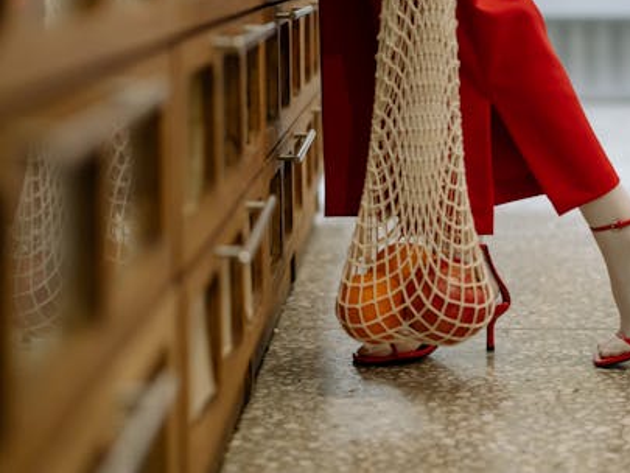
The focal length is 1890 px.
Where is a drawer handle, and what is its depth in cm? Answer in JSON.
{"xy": [105, 119], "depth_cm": 130.1}
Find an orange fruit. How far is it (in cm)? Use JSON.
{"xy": [448, 304], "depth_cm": 192.5}
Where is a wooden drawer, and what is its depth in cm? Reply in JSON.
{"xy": [223, 123], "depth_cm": 171.0}
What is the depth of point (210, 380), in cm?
169.5
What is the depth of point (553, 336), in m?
2.217
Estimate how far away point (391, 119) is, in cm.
193.8
